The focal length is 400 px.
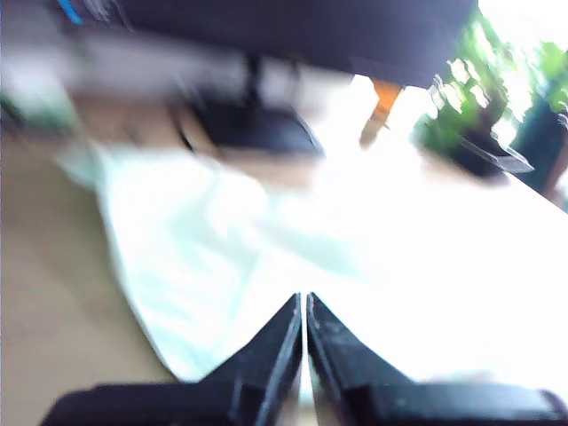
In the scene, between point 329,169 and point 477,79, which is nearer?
point 329,169

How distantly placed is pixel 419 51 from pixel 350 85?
7.12 inches

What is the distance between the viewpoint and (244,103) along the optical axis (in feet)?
1.928

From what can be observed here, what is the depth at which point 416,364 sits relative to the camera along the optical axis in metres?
0.318

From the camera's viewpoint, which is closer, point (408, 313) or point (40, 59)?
point (408, 313)

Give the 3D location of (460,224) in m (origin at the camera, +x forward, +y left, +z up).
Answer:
(0.546, -0.231, -0.008)

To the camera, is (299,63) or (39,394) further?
(299,63)

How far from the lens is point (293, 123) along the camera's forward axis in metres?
0.599

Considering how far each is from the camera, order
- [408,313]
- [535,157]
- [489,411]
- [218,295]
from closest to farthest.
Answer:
[489,411] → [218,295] → [408,313] → [535,157]

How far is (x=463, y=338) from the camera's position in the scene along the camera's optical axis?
1.193 feet

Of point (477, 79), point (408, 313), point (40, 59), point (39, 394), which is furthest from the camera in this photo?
point (477, 79)

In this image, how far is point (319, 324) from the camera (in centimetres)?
10.6

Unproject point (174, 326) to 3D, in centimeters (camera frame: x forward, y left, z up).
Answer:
(26.6, 7.6, -7.1)

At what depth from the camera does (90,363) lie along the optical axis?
0.745ft

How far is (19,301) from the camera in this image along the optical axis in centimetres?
24.1

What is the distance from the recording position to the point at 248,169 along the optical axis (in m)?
0.461

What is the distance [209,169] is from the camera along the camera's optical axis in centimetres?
43.0

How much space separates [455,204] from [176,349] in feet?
1.546

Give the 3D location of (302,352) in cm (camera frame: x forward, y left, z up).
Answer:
(11.8, -0.4, -4.0)

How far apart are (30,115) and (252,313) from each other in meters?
0.293

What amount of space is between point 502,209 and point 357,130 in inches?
10.48

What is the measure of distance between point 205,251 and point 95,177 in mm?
122

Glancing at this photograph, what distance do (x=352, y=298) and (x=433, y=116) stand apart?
0.516 m
